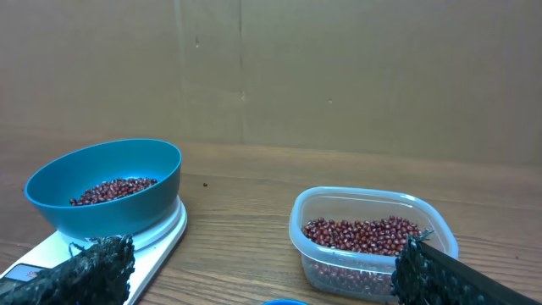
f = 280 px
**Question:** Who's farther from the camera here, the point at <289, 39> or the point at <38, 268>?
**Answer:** The point at <289, 39>.

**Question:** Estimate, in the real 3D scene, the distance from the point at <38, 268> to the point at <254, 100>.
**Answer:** 45.2 centimeters.

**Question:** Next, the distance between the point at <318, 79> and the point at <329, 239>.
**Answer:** 35.3 centimeters.

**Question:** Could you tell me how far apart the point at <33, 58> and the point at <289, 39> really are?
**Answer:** 63.2 centimeters.

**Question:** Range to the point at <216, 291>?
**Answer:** 29.4 centimeters.

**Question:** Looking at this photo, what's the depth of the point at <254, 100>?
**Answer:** 61.0 centimeters.

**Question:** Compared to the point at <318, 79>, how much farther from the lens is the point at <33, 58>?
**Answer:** 10.3 centimeters.

